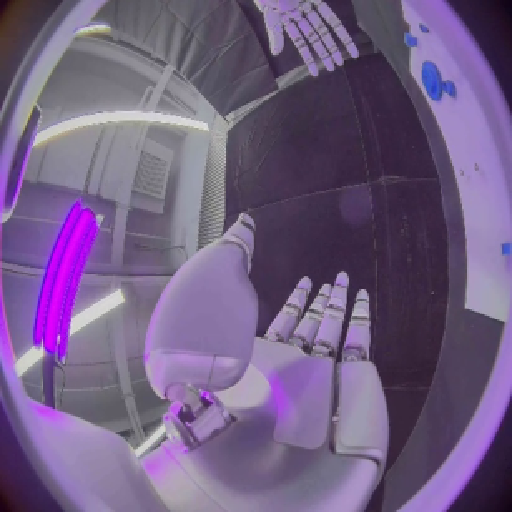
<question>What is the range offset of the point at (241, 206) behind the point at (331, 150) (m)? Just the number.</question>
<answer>0.44</answer>
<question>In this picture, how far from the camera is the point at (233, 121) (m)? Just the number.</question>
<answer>1.21</answer>
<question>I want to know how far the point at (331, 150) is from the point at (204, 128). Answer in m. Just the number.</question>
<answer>1.77</answer>
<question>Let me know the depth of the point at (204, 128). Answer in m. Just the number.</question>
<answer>1.60</answer>
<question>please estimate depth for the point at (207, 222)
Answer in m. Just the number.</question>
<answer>1.44</answer>
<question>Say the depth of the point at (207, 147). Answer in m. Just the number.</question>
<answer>1.56</answer>
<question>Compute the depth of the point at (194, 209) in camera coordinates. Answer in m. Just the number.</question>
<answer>1.65</answer>
